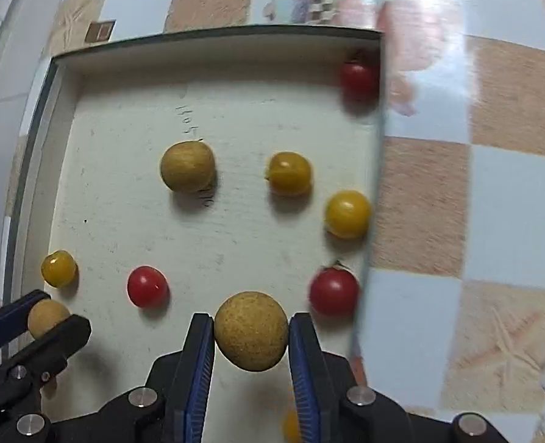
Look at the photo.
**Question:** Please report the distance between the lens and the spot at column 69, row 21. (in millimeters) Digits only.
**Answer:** 244

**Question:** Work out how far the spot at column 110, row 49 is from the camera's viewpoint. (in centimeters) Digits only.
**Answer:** 19.2

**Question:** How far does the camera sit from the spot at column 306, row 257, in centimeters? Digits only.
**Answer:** 17.8

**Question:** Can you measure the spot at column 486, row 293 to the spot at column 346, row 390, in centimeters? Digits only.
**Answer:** 11.3

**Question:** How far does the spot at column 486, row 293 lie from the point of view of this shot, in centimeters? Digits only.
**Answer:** 15.6

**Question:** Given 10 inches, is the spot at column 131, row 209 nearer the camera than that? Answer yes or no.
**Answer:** yes

